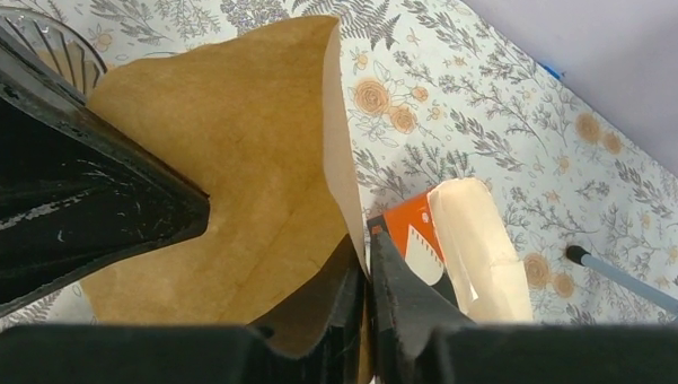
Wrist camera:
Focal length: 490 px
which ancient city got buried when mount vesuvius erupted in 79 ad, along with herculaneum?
it was the roman city of pompeii.
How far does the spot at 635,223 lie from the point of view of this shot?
~23.1 inches.
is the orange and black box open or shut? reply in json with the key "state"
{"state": "open"}
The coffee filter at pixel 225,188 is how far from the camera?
~5.9 inches.
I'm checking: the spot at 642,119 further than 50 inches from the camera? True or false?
False.
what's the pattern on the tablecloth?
flowers and leafy sprigs
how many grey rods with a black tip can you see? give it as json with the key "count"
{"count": 1}
